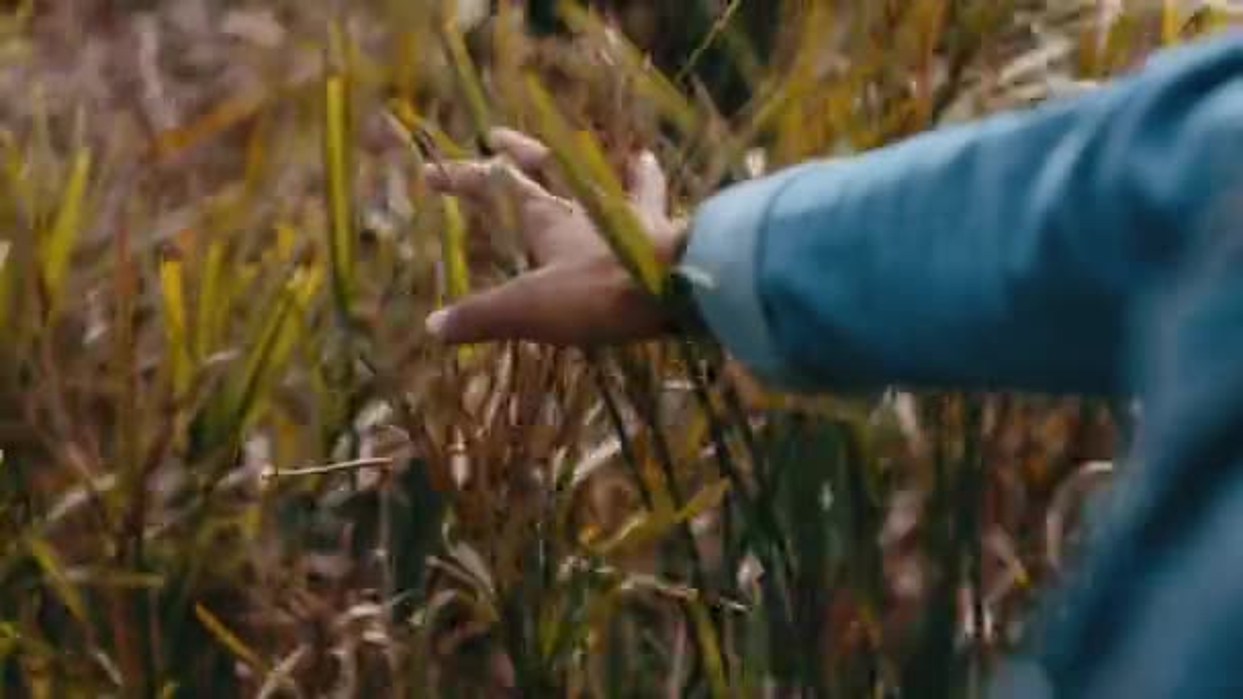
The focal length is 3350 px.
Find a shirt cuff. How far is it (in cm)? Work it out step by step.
Location: (739, 276)
Edges: (726, 191), (757, 377)
Size in the image = √((757 − 726)² + (377 − 191)²) = 189 px
Actual size ≈ 10.5 cm
Depth = focal length × actual size / size in the image = 3350 × 10.5 / 189 = 186.1 cm
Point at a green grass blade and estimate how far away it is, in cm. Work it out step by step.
Location: (174, 319)
Edges: (170, 250), (180, 395)
Size in the image = √((180 − 170)² + (395 − 250)²) = 145 px
Actual size ≈ 9.8 cm
Depth = focal length × actual size / size in the image = 3350 × 9.8 / 145 = 226.4 cm
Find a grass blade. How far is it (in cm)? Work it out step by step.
Location: (340, 189)
Edges: (334, 72), (344, 317)
Size in the image = √((344 − 334)² + (317 − 72)²) = 245 px
Actual size ≈ 16.8 cm
Depth = focal length × actual size / size in the image = 3350 × 16.8 / 245 = 229.7 cm
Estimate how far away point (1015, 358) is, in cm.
176.1
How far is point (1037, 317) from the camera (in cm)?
172.0
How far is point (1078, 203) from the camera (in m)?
1.671
